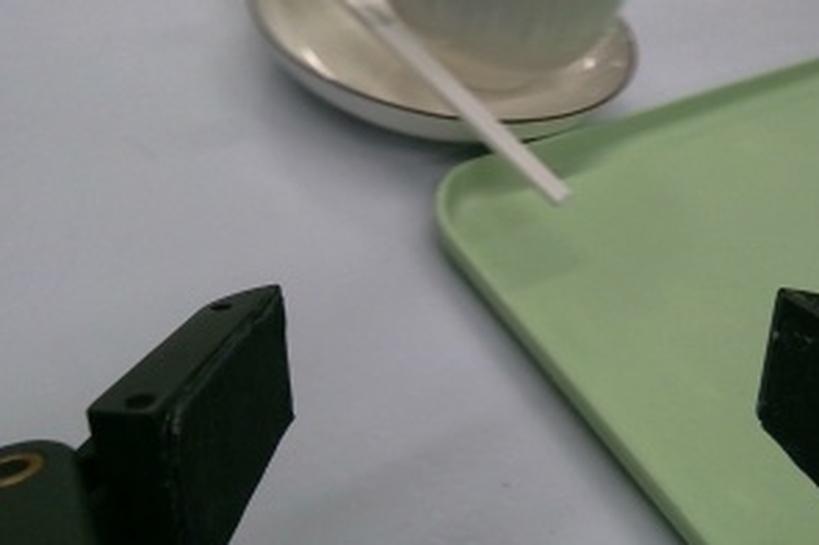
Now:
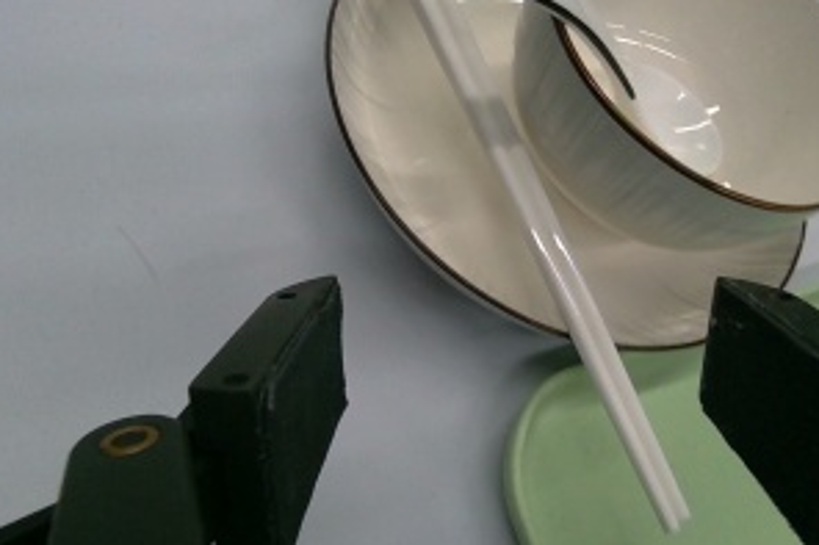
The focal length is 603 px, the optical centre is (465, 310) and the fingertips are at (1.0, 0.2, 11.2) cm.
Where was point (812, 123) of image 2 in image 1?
out of view
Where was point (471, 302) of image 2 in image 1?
[393, 151]
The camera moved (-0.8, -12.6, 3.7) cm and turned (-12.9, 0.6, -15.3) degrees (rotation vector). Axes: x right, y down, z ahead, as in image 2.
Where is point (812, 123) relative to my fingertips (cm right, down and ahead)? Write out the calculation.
Same point in image 1: out of view, so can't triangulate
Depth ≈ 20.1 cm
Right of the camera = (x - centre x) · depth / focal length = (812 - 465) · 20.1 / 603 = 11.6 cm
Down from the camera = (y - centre y) · depth / focal length = (123 - 310) · 20.1 / 603 = -6.2 cm
Offset = (right, down, depth) - fingertips = (11.6, -6.2, 20.1) - (1.0, 0.2, 11.2) = (10.6, -6.4, 8.9) cm
Is that point where the fingertips would close? no
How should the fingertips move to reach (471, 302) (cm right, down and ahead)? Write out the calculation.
Same point in image 1: (393, 151)
Lens distortion: small
Without the rotation = (393, 151) rotated by (12.9, -0.6, 15.3) degrees = (448, -21)
Disparity in y = -21 - 302 = -323 px
Pixels from centre = -21 - 310 = -331 px
Depth = (focal length · move down - pixels from centre · move ahead) / disparity = (603 · (-12.6) - (-331) · 3.7) / (-323) = (-7597.8 - (-1224.7)) / (-323) = -6373.1 / (-323) = 19.7 cm
Right of the camera = (x - centre x) · depth / focal length = (471 - 465) · 19.7 / 603 = 0.2 cm
Down from the camera = (y - centre y) · depth / focal length = (302 - 310) · 19.7 / 603 = -0.3 cm
Offset = (right, down, depth) - fingertips = (0.2, -0.3, 19.7) - (1.0, 0.2, 11.2) = (-0.8, -0.5, 8.5) cm
Is that point where the fingertips would close? no
